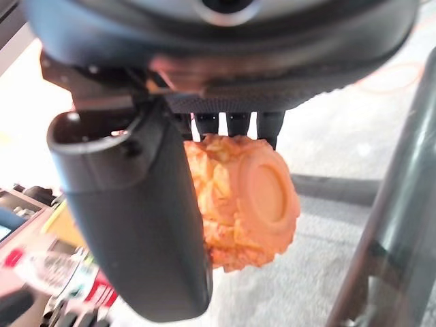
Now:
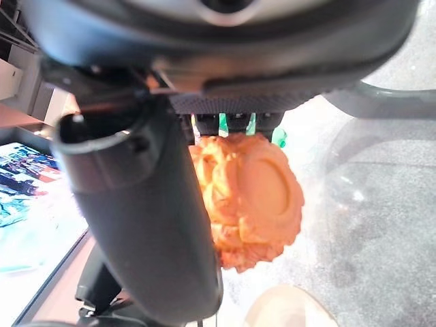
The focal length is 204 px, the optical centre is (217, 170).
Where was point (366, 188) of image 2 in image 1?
hidden
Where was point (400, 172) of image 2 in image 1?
hidden
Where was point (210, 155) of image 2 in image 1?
moved
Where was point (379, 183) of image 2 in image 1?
hidden
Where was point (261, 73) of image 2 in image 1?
on the gripper
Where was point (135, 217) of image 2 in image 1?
on the gripper
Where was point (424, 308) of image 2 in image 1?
out of view
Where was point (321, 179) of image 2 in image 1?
hidden
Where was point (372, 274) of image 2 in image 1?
out of view
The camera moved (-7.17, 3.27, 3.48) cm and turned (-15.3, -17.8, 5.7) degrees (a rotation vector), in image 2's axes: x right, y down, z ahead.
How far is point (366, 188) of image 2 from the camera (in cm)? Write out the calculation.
Match in image 1: hidden, so can't triangulate
Depth by eye ≈ 54.1 cm
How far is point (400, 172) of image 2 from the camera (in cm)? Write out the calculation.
Match in image 1: hidden, so can't triangulate
Depth by eye ≈ 48.6 cm
